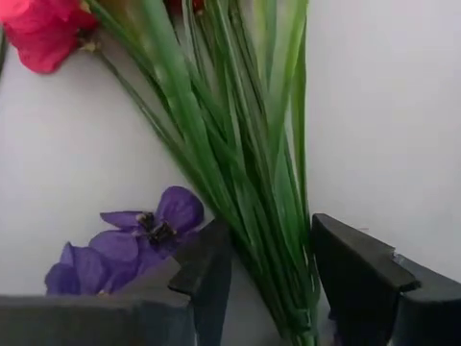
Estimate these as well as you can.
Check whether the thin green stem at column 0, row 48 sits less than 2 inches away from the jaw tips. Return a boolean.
false

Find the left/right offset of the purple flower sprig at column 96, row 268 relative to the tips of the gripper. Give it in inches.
left by 2.1 inches

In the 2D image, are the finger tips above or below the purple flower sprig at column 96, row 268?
above

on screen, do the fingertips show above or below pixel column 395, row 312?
above

